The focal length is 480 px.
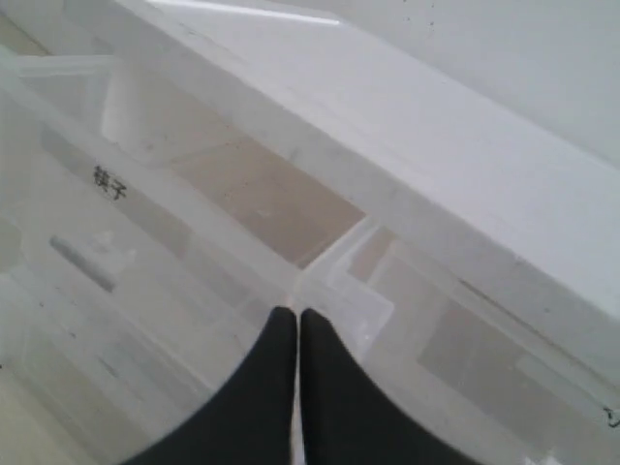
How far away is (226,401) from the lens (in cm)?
7.5

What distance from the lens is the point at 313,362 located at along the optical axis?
0.298 ft

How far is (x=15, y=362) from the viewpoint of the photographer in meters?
0.278

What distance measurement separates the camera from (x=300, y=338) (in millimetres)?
102

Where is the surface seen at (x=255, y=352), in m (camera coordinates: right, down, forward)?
(-0.010, 0.027, 0.091)

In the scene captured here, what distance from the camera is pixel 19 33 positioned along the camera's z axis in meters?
0.619

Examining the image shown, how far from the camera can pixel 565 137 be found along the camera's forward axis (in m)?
0.354

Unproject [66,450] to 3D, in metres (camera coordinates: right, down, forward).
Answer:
(-0.127, 0.124, 0.252)

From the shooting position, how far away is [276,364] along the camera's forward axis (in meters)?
0.087

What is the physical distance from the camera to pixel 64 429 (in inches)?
10.23

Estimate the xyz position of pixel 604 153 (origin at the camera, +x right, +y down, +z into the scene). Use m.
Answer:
(0.212, -0.042, 0.344)

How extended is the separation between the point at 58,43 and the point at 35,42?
1.79 inches

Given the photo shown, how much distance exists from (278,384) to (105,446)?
231 mm

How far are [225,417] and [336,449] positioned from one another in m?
0.017

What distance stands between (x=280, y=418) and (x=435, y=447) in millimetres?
22

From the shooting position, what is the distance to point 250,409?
0.073 m
